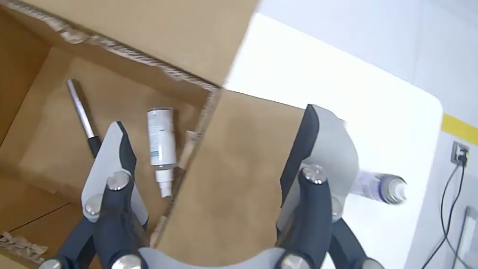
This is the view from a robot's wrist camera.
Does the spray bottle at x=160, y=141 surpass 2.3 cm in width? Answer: Yes.
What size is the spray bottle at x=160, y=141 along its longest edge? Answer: 13.4 cm.
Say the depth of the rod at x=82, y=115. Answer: 35.8 cm.
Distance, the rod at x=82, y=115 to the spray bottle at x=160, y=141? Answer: 13.5 cm.
